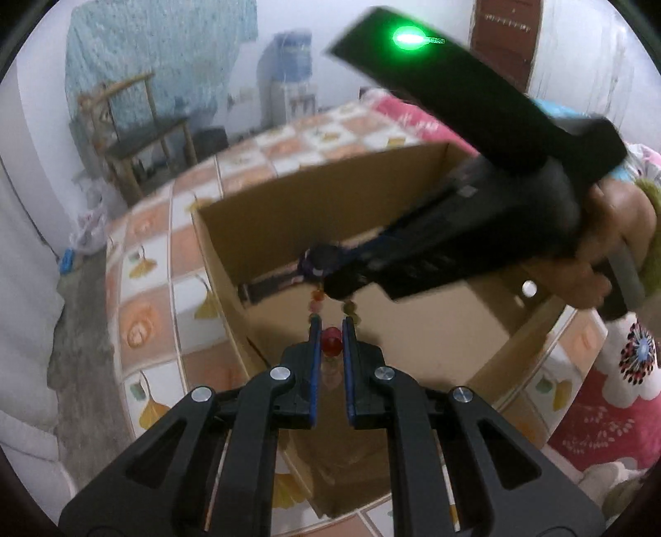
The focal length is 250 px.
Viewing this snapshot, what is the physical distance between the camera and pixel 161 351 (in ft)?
0.688

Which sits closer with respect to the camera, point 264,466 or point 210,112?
point 264,466

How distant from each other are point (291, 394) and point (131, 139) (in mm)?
1349

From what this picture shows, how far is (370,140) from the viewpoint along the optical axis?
1.536 feet

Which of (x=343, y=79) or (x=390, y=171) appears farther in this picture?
(x=343, y=79)

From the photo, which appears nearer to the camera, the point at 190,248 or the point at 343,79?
the point at 190,248

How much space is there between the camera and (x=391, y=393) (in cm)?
7.1

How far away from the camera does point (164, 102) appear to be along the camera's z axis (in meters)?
1.106

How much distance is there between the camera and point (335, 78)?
1.560 meters

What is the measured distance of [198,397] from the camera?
0.062 m

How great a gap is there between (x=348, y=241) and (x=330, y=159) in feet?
0.692

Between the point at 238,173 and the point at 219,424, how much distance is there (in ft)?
1.421

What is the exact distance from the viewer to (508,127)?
5.4 cm

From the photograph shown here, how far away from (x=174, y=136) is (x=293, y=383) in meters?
1.649

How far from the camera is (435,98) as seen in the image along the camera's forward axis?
2.39 inches

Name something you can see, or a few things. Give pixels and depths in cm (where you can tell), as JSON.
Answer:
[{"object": "pink floral blanket", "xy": [620, 397]}, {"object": "watch", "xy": [322, 261], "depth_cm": 26.8}, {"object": "box", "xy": [269, 215], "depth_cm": 23.3}, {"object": "wooden chair", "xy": [136, 124]}, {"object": "tiled mat", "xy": [145, 298], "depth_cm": 24.8}]

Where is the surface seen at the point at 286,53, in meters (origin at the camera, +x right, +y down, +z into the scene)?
(-0.296, -1.322, 1.177)

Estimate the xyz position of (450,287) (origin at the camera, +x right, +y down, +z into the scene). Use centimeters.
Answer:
(13.2, 2.7, 26.5)
